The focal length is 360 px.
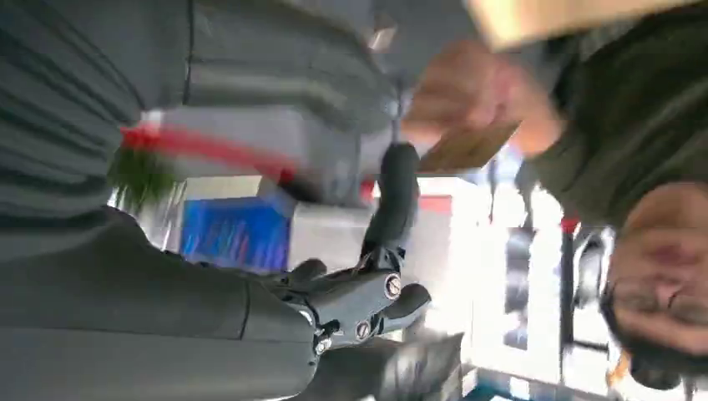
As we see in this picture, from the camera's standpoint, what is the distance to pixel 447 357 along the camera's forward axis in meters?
3.318

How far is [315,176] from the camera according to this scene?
1.344 m

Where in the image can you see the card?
[467,148]

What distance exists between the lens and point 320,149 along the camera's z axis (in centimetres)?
134.0

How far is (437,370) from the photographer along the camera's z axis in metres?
3.220

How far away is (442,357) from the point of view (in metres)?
3.250

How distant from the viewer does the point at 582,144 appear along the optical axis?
657 millimetres
